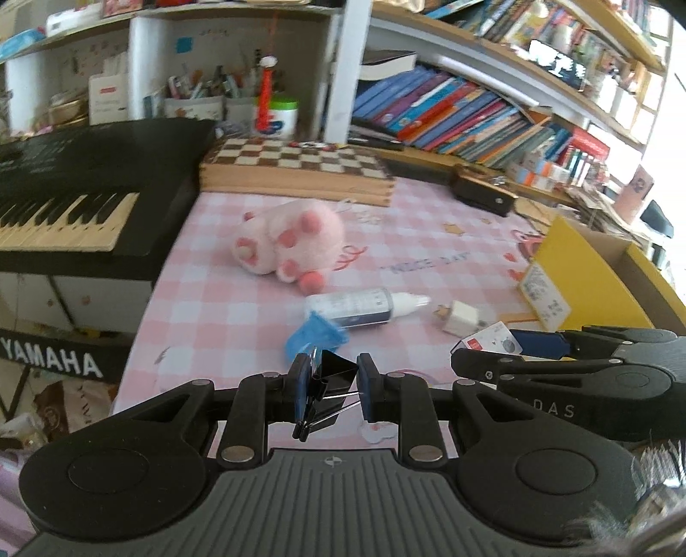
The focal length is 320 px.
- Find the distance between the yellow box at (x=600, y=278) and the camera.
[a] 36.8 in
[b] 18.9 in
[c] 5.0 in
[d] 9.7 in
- d
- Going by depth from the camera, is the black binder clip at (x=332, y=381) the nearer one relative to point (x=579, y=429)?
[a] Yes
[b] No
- b
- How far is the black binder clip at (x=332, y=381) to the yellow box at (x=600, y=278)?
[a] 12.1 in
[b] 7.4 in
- a
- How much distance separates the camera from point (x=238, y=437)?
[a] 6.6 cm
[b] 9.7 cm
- a
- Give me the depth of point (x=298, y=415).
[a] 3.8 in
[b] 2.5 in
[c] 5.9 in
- a
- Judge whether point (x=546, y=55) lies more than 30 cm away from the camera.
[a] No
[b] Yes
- b
